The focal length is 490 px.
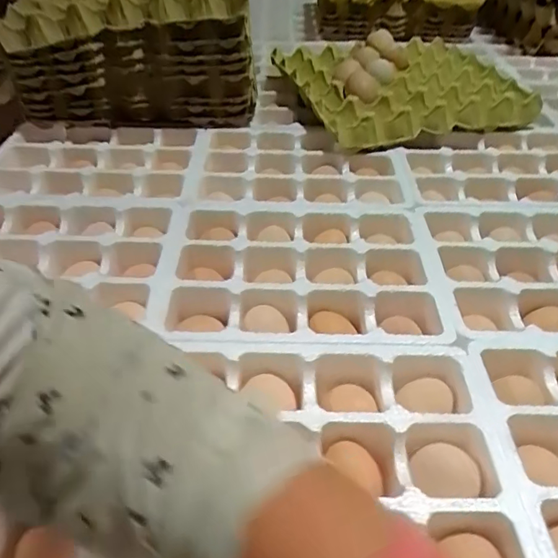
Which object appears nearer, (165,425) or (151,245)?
(165,425)

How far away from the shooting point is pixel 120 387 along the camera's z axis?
0.659ft

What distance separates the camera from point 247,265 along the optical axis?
1.501 ft

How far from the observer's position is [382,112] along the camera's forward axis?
0.61 m

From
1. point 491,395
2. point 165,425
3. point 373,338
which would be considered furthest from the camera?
point 373,338

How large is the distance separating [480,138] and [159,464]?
24.37 inches

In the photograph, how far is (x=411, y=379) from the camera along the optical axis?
38.1 centimetres

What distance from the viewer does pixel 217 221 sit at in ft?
1.64

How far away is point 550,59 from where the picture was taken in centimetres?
92.8

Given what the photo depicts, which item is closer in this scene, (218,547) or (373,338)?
(218,547)

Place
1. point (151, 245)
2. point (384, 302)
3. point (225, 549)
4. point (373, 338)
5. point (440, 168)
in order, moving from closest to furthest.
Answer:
point (225, 549) < point (373, 338) < point (384, 302) < point (151, 245) < point (440, 168)

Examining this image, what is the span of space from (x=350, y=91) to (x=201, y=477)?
58.5 cm

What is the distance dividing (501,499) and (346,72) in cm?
54.7

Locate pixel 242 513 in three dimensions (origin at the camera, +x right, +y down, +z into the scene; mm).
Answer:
(-12, 80, 169)

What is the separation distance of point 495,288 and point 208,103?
1.378 feet

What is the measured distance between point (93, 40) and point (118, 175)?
0.17m

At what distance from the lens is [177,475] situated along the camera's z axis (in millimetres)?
182

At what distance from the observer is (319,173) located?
1.922 feet

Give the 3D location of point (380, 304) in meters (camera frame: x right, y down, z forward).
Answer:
(0.088, 0.022, 0.426)

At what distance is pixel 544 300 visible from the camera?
434 mm

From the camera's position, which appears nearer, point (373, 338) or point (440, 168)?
point (373, 338)

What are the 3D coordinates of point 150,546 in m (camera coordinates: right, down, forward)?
(-0.047, 0.099, 0.182)

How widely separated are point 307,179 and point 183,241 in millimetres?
182
